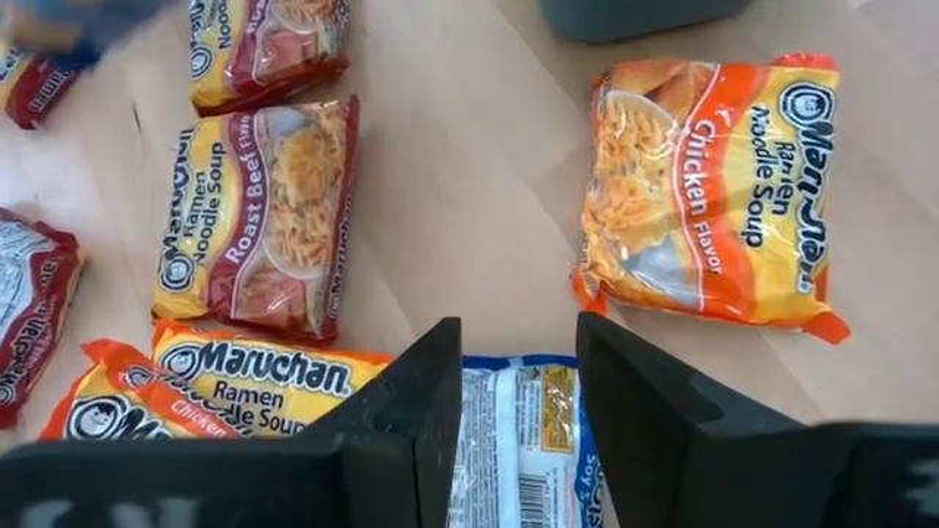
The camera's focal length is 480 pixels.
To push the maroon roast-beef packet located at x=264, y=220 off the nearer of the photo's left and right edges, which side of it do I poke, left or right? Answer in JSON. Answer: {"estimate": "right"}
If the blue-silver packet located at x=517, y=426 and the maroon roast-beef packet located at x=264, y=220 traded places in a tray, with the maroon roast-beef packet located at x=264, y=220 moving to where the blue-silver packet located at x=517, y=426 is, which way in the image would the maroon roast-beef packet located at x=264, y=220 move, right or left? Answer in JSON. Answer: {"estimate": "right"}
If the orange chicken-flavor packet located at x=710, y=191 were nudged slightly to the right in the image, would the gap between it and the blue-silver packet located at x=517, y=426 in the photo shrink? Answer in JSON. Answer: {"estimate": "no"}
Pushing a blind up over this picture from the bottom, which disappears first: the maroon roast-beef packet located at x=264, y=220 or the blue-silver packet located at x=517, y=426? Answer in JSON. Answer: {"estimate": "the blue-silver packet"}
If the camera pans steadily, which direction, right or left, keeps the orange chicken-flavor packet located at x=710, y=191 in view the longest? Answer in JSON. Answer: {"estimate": "right"}
